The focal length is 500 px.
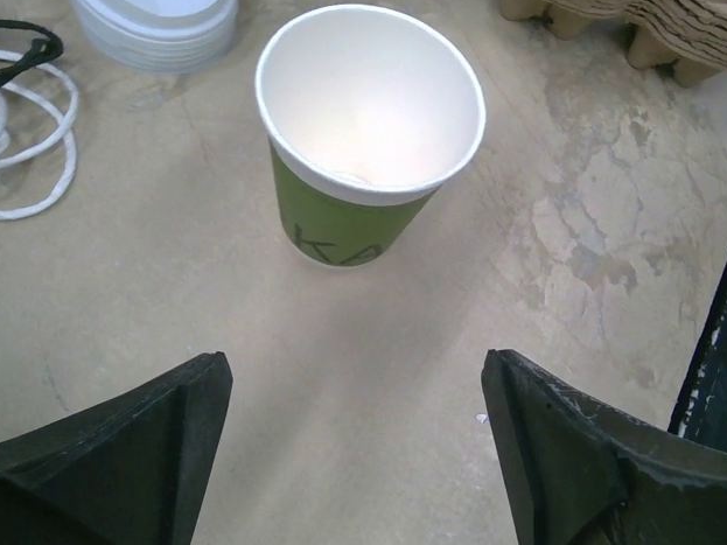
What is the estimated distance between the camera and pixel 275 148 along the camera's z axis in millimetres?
189

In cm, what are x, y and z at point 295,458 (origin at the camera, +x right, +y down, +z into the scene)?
(-3.2, 8.9, 23.9)

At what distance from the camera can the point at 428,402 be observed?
10.27 inches

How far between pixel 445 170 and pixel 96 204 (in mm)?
188

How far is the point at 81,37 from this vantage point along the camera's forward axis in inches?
12.01

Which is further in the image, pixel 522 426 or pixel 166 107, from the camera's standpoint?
pixel 166 107

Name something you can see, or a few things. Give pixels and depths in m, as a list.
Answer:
- cup (349, 217): 0.203 m

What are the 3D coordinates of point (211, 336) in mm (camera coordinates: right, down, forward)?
(-76, 32, 254)

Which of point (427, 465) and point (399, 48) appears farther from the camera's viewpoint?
point (427, 465)

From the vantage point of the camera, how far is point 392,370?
0.26 m

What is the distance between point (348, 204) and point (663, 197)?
26.7 centimetres

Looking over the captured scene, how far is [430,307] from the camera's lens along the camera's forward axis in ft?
0.92

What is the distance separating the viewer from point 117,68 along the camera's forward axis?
0.30 meters

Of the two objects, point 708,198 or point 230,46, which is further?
point 708,198

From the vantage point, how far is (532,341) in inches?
11.18

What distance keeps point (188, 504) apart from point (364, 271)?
17.7cm

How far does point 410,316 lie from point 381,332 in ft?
0.06

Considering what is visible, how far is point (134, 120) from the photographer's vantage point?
291mm
